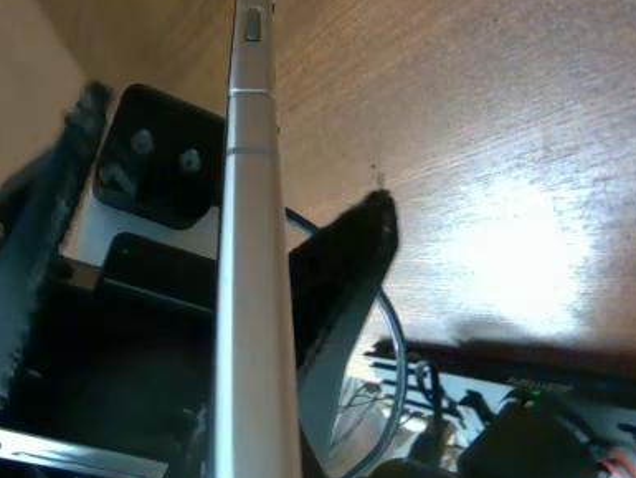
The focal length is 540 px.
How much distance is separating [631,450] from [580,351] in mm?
59

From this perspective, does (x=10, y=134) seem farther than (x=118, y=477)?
Yes

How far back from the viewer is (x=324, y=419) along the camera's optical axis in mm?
124

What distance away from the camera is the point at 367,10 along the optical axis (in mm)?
312

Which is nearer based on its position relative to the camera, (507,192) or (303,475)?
(303,475)

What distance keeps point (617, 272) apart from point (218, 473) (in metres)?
0.28

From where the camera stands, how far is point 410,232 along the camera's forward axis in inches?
15.66

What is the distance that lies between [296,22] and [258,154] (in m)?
0.30

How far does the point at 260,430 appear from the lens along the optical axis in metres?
0.06

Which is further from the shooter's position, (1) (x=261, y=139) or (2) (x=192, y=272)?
(2) (x=192, y=272)

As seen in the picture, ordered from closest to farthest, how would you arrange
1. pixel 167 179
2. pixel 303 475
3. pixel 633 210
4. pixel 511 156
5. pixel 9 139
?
1. pixel 303 475
2. pixel 167 179
3. pixel 633 210
4. pixel 511 156
5. pixel 9 139

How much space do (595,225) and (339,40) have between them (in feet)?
0.60

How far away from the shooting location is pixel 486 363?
1.344 feet

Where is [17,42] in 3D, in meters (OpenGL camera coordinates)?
(-0.431, 0.283, -0.722)

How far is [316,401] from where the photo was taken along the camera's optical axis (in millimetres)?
121

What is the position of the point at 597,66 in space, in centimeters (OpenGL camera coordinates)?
(11.7, 7.3, -24.1)

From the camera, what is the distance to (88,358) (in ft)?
0.45

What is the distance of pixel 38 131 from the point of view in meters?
0.73

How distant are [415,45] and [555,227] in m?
0.12

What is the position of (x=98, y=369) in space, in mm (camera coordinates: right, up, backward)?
(-59, -35, -138)

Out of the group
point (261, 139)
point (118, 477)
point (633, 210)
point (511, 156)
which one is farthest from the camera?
point (511, 156)

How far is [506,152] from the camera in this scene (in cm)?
30.0
